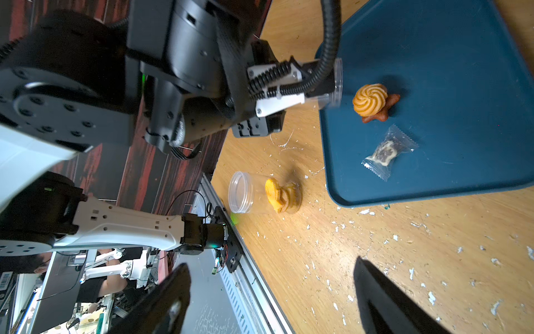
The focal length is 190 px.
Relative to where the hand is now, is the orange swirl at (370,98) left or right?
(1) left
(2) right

(2)

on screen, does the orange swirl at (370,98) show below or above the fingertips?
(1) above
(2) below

(1)

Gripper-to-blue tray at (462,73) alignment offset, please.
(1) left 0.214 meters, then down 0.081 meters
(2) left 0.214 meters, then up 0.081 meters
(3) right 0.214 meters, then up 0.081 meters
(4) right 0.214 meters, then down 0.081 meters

(3)

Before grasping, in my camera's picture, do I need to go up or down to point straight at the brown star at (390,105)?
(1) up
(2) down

(1)

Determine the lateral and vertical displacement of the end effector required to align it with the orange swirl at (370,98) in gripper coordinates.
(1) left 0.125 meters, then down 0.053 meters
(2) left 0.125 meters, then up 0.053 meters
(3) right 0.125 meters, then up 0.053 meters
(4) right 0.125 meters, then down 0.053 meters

(3)

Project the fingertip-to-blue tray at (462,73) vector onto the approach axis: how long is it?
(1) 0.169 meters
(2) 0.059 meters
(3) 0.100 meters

(1)

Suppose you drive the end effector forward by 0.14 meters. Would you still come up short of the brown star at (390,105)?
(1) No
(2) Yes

(2)

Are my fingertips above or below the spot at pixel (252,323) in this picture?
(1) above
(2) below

(1)

